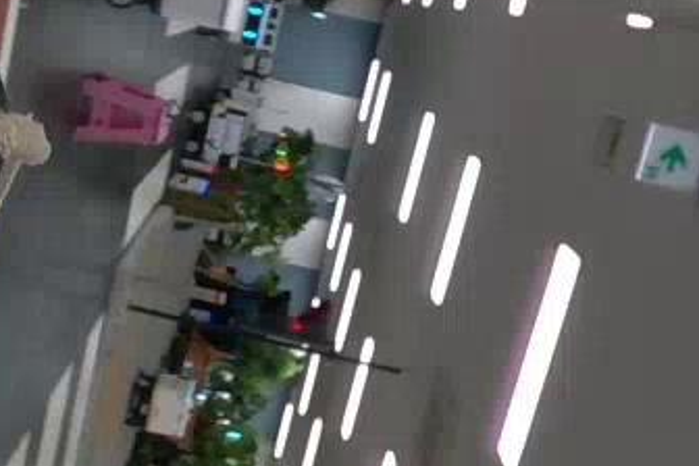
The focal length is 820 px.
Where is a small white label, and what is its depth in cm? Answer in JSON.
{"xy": [672, 163], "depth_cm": 303.6}
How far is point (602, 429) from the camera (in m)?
3.51
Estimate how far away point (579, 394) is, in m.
3.79
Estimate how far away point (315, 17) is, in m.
10.50
